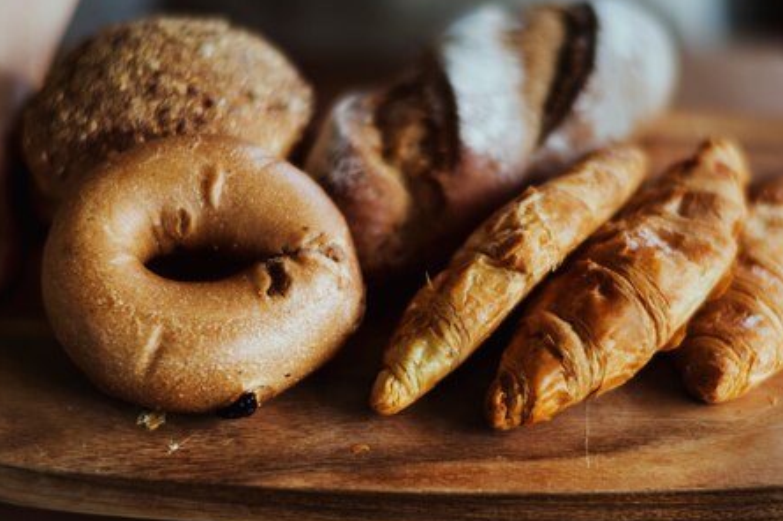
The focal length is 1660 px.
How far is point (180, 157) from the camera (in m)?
0.56
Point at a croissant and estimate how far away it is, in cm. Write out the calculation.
Pixel: (625, 289)
Edge pixels: (495, 426), (745, 162)
Apparent size = sqrt((745 - 495)^2 + (426 - 162)^2) = 364 px
Physical size ≈ 12.1 cm
Depth = focal length * physical size / apparent size = 1660 * 12.1 / 364 = 55.2 cm
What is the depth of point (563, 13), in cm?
71.6
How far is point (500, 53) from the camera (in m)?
0.68
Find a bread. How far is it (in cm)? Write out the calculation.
Pixel: (486, 120)
Edge pixels: (338, 205), (658, 25)
Apparent size = sqrt((658 - 338)^2 + (205 - 25)^2) = 367 px
Physical size ≈ 14.1 cm
Depth = focal length * physical size / apparent size = 1660 * 14.1 / 367 = 63.8 cm
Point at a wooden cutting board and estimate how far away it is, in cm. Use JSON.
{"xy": [481, 465], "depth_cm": 53.1}
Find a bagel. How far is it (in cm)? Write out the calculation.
Pixel: (199, 315)
Edge pixels: (44, 270), (361, 280)
Apparent size = sqrt((361 - 44)^2 + (280 - 270)^2) = 317 px
Physical size ≈ 10.4 cm
Depth = focal length * physical size / apparent size = 1660 * 10.4 / 317 = 54.5 cm
